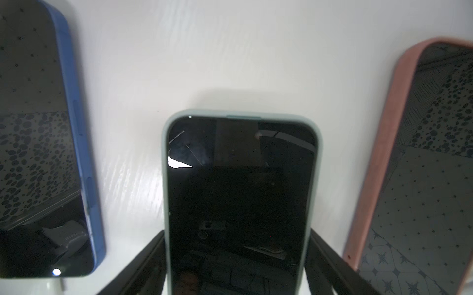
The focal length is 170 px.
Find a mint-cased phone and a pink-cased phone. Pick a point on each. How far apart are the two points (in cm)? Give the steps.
Mint-cased phone: pixel (241, 199), depth ≈ 8.4 cm
Pink-cased phone: pixel (383, 166), depth ≈ 9.6 cm
Difference in the image plane ≈ 8.4 cm
Depth difference = 9.6 - 8.4 = 1.2 cm
Distance = √(difference in the image plane² + depth difference²) = √(8.4² + 1.2²) = 8.5 cm
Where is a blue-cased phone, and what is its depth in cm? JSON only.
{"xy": [76, 153], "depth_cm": 9.2}
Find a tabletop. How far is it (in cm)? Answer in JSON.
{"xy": [230, 64], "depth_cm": 9.4}
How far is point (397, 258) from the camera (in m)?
0.10
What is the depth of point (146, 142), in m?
0.10
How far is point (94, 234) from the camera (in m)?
0.10
